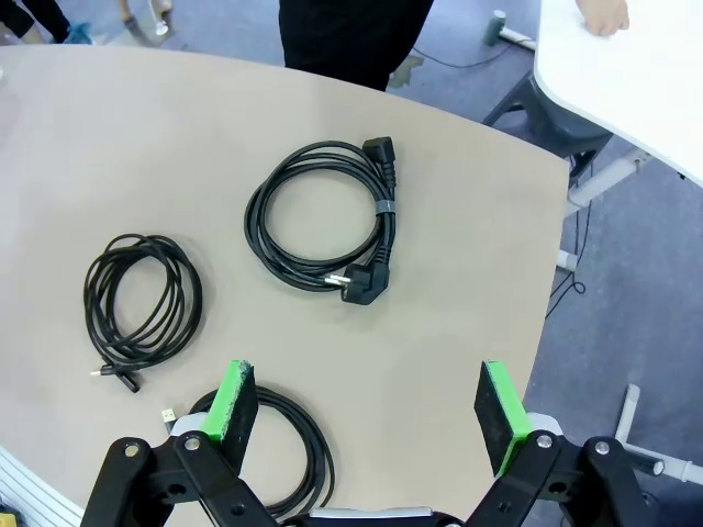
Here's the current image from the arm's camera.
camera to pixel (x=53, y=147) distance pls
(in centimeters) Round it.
42 centimeters
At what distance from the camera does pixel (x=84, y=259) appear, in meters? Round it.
0.40 meters
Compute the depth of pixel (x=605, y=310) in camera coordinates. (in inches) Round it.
51 inches
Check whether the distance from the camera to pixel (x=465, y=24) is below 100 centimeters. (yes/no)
no
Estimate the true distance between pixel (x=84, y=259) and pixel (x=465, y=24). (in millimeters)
1779 millimeters
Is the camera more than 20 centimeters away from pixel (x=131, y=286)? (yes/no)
yes
